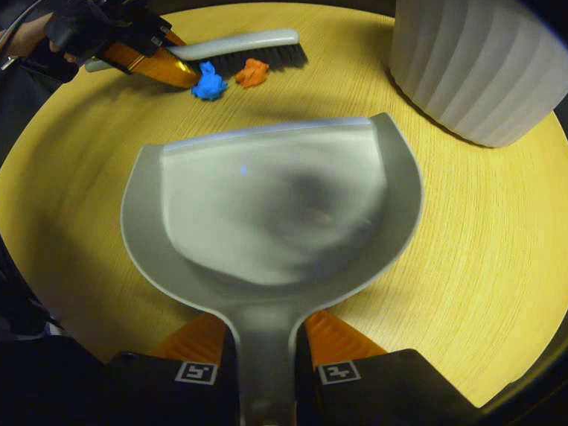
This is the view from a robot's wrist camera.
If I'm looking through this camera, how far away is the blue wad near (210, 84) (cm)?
20.1 cm

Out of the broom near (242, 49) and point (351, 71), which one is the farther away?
Point (351, 71)

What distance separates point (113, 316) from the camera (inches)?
6.2 in

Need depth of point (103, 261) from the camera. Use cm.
17.4 cm

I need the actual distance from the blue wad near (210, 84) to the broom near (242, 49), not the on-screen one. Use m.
0.055 m

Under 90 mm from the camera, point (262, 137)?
No

